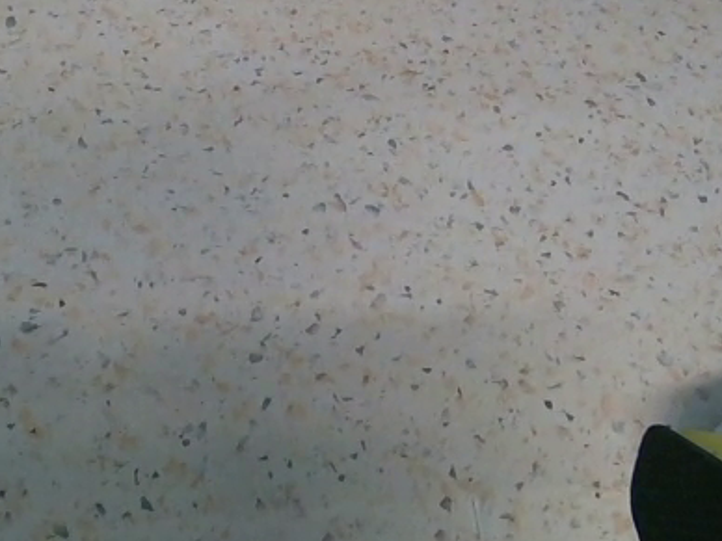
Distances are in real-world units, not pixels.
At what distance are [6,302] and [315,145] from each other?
0.312ft

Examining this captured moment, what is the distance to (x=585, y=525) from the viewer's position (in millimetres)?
168

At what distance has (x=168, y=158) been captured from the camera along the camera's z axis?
19.7cm

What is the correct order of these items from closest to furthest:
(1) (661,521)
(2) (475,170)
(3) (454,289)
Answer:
(1) (661,521) → (3) (454,289) → (2) (475,170)

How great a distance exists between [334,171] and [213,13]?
76 mm

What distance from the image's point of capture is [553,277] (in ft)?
0.663

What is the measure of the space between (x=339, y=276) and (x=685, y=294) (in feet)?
0.313

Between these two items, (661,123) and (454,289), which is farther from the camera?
(661,123)

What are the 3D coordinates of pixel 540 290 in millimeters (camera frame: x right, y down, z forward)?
(47, 5, 199)

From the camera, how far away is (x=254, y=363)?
17.1 centimetres

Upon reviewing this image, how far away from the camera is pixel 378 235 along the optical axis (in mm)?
198

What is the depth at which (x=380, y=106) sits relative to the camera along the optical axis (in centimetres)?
22.4

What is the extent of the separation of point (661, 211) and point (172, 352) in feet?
0.486

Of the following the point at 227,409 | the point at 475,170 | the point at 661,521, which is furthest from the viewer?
the point at 475,170

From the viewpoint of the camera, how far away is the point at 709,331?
20.3 centimetres

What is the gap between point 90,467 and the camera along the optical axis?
0.494 ft

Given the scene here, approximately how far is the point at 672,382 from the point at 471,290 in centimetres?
5.3

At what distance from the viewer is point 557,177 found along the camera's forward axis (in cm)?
22.3

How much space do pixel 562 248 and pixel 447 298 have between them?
4.0 centimetres

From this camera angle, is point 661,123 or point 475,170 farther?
point 661,123

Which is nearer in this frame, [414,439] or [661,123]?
[414,439]

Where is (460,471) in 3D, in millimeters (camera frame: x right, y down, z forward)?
(21, 44, 168)

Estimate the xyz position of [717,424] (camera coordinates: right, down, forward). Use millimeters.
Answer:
(85, 36, 188)
